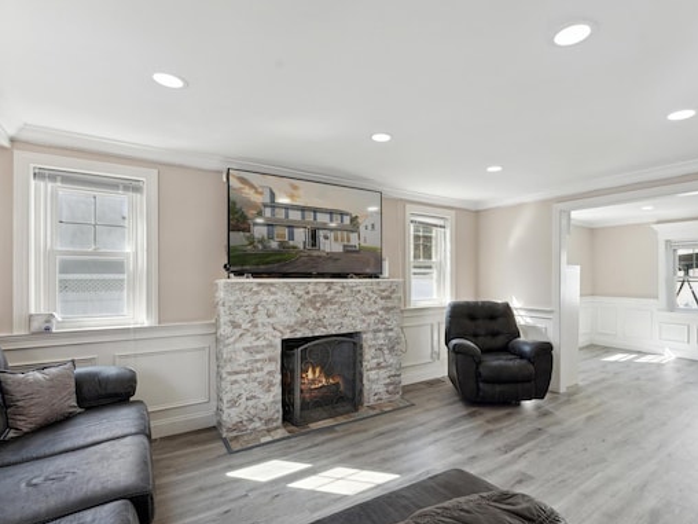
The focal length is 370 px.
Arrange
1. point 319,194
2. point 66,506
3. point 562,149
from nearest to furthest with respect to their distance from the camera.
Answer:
point 66,506 < point 562,149 < point 319,194

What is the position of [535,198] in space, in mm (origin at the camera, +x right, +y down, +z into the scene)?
(2400, -808, 4526)

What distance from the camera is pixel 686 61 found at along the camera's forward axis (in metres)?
1.70

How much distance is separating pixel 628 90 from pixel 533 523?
237cm

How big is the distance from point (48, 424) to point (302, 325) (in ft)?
6.08

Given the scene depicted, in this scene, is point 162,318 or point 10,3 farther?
point 162,318

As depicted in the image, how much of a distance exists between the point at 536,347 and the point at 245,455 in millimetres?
3015

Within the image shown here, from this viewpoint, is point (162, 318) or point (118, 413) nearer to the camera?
point (118, 413)

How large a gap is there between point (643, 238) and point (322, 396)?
633 cm

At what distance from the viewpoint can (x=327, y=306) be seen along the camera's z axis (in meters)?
3.73

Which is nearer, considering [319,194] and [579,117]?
[579,117]

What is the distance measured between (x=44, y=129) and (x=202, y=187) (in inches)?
44.1

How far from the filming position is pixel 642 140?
274 centimetres

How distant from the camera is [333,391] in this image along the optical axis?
3.84 metres

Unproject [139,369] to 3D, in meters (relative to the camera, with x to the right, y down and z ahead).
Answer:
(-1.75, 0.91, 3.30)

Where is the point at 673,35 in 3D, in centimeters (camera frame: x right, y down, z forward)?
(145, -101, 153)

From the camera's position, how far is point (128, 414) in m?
2.52

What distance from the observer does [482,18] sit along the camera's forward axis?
153 cm

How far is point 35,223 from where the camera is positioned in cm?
308

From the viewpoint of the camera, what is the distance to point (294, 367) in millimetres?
3527

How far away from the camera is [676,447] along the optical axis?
8.96 ft

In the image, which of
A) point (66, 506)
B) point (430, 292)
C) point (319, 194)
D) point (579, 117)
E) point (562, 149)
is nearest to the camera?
point (66, 506)

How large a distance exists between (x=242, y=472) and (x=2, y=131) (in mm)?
2859
